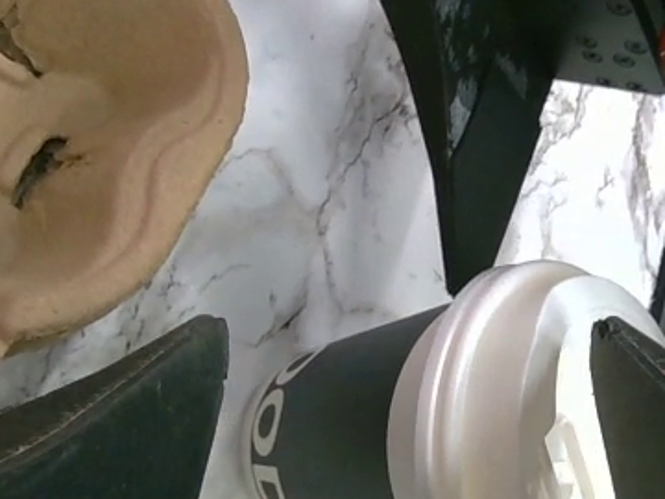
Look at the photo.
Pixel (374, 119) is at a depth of 29.5 centimetres.
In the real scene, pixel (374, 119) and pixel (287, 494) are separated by 15.3 centimetres, point to point.
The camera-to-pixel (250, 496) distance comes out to 23.6 centimetres.
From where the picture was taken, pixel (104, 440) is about 10.1 centimetres away.
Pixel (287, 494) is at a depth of 20.9 centimetres.
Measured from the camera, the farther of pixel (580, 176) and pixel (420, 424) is pixel (580, 176).
